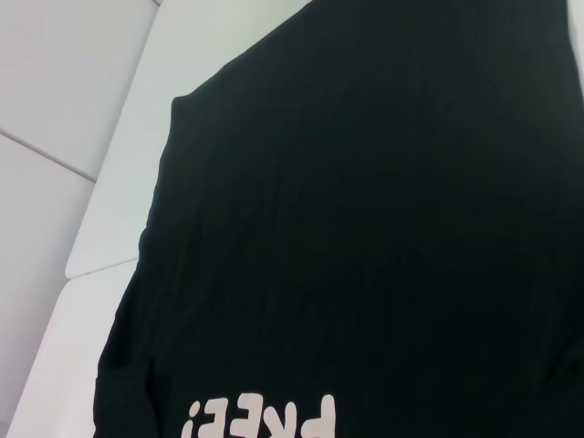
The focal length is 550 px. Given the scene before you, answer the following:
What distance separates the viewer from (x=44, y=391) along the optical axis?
70.2cm

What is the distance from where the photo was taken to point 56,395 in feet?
2.205

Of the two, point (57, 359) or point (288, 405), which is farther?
point (57, 359)

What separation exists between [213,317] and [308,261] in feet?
0.395

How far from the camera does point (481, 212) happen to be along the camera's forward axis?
0.360m

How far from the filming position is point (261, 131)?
60.1 centimetres

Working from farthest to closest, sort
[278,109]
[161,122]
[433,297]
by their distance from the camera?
1. [161,122]
2. [278,109]
3. [433,297]

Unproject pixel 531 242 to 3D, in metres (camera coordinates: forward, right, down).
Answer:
(0.327, 0.137, 0.013)

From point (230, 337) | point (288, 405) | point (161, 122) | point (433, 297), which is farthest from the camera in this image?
point (161, 122)

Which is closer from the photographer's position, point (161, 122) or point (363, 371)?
point (363, 371)

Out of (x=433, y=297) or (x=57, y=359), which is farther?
(x=57, y=359)

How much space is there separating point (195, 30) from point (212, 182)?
1.178ft

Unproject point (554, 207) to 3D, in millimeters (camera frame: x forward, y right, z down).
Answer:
(327, 150, -8)

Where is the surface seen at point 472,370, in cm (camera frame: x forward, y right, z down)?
(31.9, 10.0, 8.6)

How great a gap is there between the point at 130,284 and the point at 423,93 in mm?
398

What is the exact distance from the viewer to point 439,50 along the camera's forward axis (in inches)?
18.00

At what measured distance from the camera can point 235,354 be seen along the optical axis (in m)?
0.471

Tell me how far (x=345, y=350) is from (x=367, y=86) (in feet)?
0.801

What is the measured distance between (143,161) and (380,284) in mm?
509

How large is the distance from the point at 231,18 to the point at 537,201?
589 millimetres

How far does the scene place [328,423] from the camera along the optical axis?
0.373 meters

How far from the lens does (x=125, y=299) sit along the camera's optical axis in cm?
63.6

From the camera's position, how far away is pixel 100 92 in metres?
0.941
